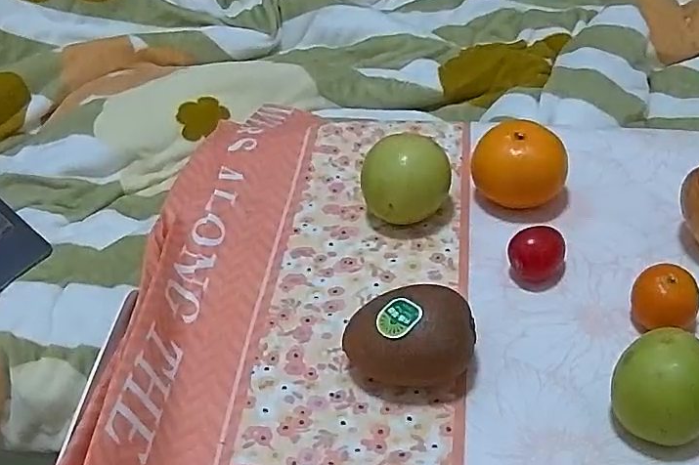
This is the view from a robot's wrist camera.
[request] Is the width of the kiwi near (413, 334) under 10 centimetres? Yes or no?
[reply] Yes
[request] Please state how far the green fruit near (668, 383) has to travel left/right, up/down and forward/back, in directions relative to the camera, to get to the kiwi near (413, 334). (in centimetres)
[reply] Left 11.2 centimetres, up 2.1 centimetres, forward 2.7 centimetres
